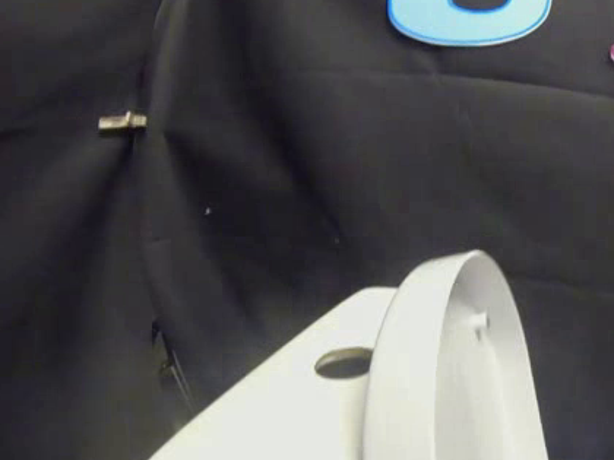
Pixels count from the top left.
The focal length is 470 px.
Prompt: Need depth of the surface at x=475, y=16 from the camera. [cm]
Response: Around 73.4cm.

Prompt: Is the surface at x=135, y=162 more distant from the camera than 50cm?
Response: Yes

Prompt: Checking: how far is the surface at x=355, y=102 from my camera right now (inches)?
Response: Roughly 33.9in.

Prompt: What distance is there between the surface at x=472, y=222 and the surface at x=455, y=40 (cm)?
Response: Roughly 39.4cm.

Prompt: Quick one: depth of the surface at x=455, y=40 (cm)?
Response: The camera is 75.9cm from the surface at x=455, y=40.

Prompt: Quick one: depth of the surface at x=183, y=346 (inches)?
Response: Its depth is about 45.3in.

